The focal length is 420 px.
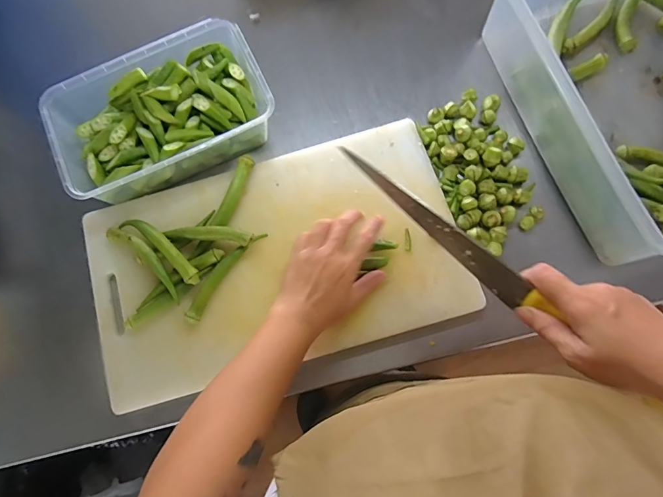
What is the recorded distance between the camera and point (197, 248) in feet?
1.56

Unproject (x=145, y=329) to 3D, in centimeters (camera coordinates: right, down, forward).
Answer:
(-21.2, 9.2, 45.3)

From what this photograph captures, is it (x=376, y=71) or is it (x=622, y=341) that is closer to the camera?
(x=622, y=341)

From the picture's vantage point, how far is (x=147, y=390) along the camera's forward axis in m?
0.43

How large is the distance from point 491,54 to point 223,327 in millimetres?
492

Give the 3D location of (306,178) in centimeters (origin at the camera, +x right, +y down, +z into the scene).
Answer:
(-3.4, -8.6, 51.6)

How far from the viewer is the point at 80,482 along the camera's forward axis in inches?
30.94

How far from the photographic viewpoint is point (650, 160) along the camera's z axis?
528 mm

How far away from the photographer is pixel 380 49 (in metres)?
0.57

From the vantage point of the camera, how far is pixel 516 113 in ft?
1.80

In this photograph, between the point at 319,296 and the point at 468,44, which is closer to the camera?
the point at 319,296

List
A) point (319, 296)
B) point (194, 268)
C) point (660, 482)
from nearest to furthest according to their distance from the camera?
1. point (660, 482)
2. point (319, 296)
3. point (194, 268)

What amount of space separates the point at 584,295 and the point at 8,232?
0.69 meters

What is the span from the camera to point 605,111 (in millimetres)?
553

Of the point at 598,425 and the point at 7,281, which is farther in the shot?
the point at 7,281

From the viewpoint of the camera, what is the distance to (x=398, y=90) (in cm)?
56.3

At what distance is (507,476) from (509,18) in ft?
1.59

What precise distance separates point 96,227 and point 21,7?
0.44 meters

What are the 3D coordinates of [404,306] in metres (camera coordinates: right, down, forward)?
(0.080, 0.066, 0.479)

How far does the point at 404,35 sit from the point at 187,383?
0.53 m

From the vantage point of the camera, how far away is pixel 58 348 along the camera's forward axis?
0.56 m

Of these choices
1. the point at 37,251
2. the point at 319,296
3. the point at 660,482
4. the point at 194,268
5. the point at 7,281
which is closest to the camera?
the point at 660,482

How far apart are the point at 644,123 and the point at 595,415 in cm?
46.8
